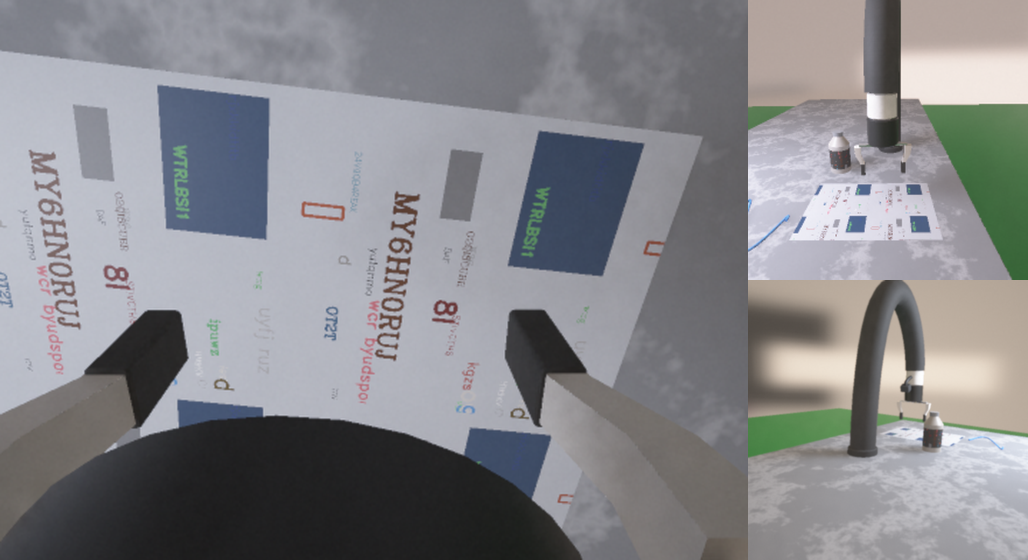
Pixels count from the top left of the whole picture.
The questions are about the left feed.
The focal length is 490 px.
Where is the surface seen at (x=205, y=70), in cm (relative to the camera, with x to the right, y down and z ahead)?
(-5.7, -7.1, 16.6)

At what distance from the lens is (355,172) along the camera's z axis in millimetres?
179

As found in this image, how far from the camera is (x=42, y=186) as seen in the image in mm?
184

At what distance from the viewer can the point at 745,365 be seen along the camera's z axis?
8.22 inches

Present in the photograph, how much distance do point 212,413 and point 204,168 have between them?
113 mm

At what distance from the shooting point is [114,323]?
0.682 feet

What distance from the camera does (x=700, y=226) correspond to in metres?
0.184

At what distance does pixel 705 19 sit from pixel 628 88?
0.098 feet

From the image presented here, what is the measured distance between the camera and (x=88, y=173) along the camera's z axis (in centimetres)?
18.2

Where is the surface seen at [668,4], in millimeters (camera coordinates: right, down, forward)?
(95, -89, 154)

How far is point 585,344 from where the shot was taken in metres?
0.206

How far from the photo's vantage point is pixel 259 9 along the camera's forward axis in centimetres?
15.8

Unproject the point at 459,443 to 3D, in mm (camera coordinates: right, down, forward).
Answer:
(40, 76, 230)

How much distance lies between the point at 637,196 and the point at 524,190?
42 mm

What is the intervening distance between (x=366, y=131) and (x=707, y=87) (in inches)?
4.63

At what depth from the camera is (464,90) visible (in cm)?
16.6
